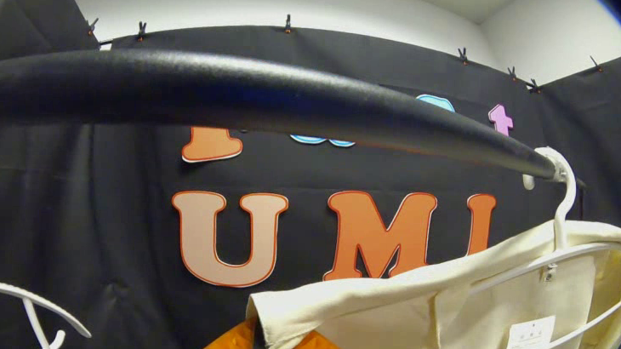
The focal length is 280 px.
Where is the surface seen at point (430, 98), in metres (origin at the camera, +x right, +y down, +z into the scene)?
(0.432, -0.308, 0.872)

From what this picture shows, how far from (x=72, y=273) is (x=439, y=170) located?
3.630 feet

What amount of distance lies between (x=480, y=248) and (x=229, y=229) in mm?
777

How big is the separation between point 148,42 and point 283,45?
536 millimetres

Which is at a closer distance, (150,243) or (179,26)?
(150,243)

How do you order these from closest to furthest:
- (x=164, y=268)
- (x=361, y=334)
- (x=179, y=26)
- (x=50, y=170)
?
(x=361, y=334), (x=50, y=170), (x=164, y=268), (x=179, y=26)

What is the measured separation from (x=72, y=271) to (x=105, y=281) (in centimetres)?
12.3

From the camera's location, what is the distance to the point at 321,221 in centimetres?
71.7

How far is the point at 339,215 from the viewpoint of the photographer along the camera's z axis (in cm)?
72.0

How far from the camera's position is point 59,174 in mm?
511

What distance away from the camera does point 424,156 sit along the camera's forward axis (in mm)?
768

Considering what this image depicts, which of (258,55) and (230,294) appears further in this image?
(258,55)

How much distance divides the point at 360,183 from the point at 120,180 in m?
0.72

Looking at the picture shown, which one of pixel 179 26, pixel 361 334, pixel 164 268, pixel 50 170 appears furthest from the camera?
pixel 179 26

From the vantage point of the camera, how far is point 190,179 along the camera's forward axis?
72.5cm

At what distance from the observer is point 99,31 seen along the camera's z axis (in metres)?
0.84

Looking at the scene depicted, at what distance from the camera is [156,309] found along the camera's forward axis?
660mm

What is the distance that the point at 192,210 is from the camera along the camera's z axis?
70.8 cm

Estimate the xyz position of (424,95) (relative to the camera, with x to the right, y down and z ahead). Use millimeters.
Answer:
(410, -317, 873)

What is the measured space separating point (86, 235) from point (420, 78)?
124.8 cm

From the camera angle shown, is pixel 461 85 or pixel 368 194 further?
pixel 461 85

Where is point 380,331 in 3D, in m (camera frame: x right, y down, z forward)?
(0.050, 0.112, 0.144)

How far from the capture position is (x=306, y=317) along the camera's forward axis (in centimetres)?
11.6
